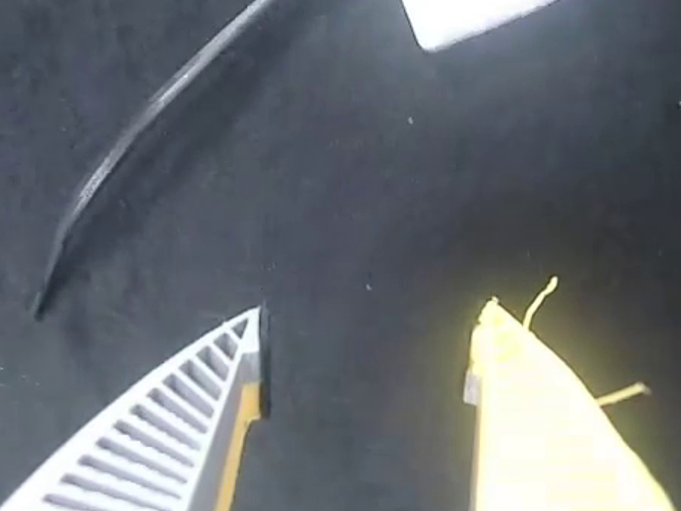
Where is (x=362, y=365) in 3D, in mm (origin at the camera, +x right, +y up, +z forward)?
(6, -31, 194)

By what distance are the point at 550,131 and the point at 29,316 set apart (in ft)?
0.525

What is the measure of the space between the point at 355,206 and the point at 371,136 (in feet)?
0.067

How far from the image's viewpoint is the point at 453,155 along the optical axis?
19.0 centimetres

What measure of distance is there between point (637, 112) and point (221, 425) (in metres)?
0.146

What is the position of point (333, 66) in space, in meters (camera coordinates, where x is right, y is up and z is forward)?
(-0.002, 0.054, 0.191)

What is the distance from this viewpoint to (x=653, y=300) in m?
0.188

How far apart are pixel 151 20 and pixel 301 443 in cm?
13.1

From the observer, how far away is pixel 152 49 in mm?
197

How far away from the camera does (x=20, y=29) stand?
200 millimetres

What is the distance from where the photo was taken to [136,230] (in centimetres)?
19.7

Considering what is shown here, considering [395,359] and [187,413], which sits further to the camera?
[395,359]

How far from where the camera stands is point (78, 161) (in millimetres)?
199

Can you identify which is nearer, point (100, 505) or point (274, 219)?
point (100, 505)

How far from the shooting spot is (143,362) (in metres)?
0.199

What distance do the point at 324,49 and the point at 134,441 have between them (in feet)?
0.432

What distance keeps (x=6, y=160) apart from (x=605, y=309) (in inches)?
7.01

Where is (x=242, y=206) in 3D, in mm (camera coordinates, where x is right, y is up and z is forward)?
(-28, 14, 194)

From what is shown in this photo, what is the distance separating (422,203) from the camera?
19.1cm

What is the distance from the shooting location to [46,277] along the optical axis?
201mm

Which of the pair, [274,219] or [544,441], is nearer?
[544,441]
